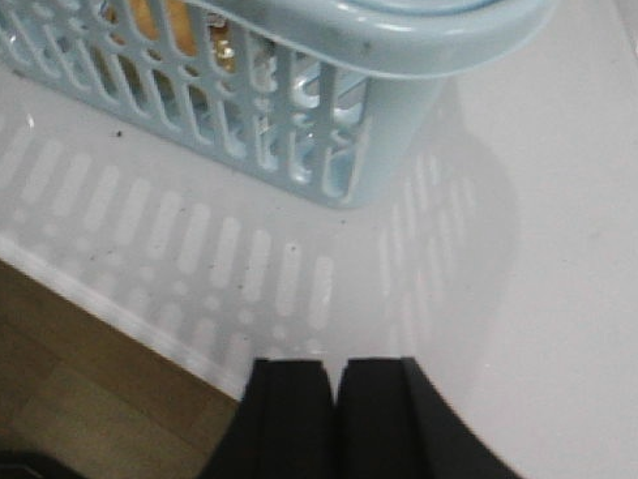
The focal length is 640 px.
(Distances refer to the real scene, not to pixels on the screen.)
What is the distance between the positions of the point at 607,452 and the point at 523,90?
22.5cm

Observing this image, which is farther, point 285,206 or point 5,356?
point 5,356

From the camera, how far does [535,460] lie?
0.32 metres

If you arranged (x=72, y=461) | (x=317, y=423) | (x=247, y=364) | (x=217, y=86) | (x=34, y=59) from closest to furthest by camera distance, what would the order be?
(x=317, y=423)
(x=217, y=86)
(x=247, y=364)
(x=34, y=59)
(x=72, y=461)

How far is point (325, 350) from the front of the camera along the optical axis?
1.117ft

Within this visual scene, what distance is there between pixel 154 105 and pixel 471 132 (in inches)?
7.63

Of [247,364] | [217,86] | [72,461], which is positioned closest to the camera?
[217,86]

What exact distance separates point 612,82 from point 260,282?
0.27 meters

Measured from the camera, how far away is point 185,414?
42.37 inches

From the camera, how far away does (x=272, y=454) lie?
8.6cm

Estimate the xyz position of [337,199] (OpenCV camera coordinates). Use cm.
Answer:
(1.0, -2.2, 35.3)

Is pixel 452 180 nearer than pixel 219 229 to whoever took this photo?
No

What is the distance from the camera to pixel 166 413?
1075mm

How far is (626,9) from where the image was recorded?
45.5 centimetres

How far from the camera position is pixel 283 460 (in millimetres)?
85

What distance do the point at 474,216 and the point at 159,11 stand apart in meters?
0.21

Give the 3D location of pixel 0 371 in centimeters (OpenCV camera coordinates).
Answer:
(-52.8, 21.9, 108.1)

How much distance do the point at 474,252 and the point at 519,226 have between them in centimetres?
3.4

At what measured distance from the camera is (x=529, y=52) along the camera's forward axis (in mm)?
434

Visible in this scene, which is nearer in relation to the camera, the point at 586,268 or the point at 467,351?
the point at 467,351

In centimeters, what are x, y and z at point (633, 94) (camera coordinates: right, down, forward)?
(20.8, -9.6, 42.5)

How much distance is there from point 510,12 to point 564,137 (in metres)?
0.23

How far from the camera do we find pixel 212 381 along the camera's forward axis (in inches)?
13.02
